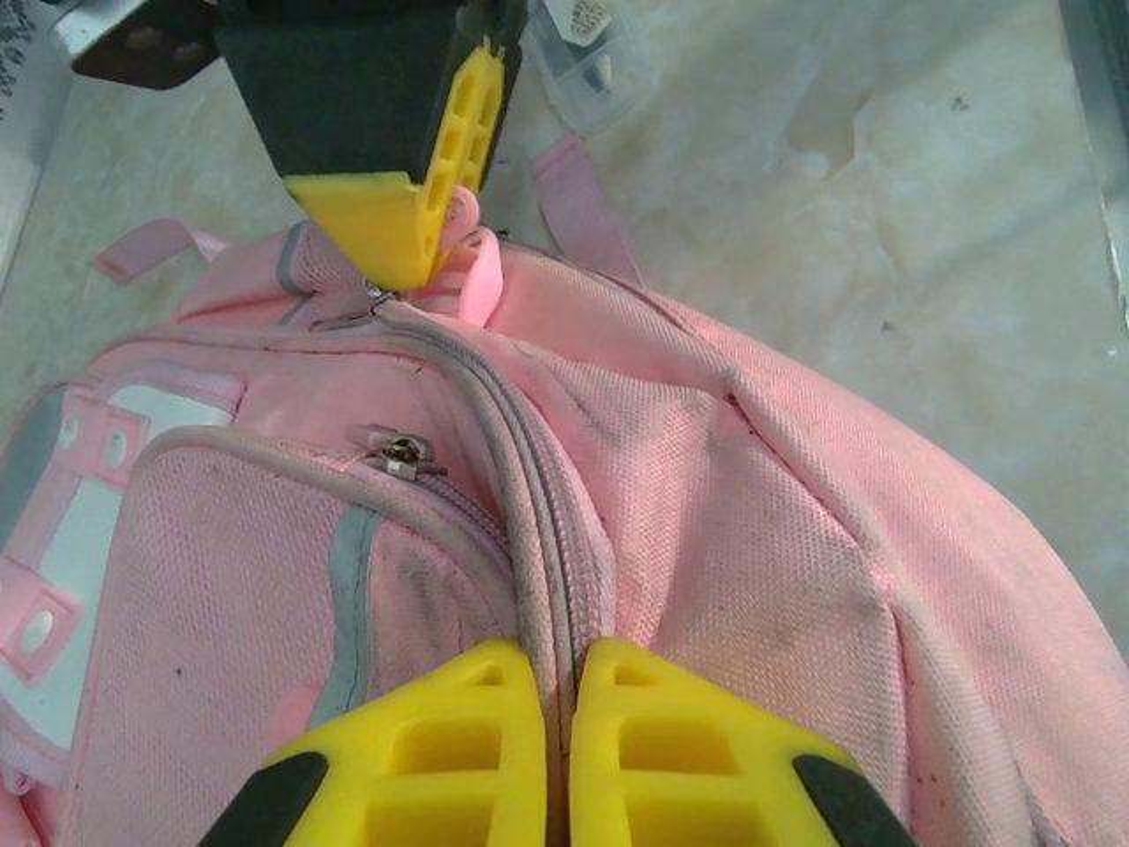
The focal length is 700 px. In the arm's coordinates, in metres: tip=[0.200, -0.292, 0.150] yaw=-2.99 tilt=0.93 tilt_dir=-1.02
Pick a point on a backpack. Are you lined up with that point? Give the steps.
Backpack: at (777, 532)
Going straight down, the gripper lands at: (768, 694)
Offset right in the image ~ 0.026 m
Offset up in the image ~ 0.024 m
Image right, in the arm's axes = (cos(yaw), sin(yaw)) = (cos(-2.99), sin(-2.99)) = (-0.989, -0.151)
Image up, in the arm's axes = (-sin(yaw), cos(yaw)) = (0.151, -0.989)
Move = offset right * image right + offset up * image up = 0.026 * (-0.989, -0.151) + 0.024 * (0.151, -0.989) = (-0.022, -0.028) m
Target = tip + move = (0.200, -0.292) + (-0.022, -0.028) = (0.178, -0.320) m
Length of the move = sqrt((-0.022)**2 + (-0.028)**2) = 0.036 m
Lined up (within 0.02 m)? 0.036 >= 0.02, so no
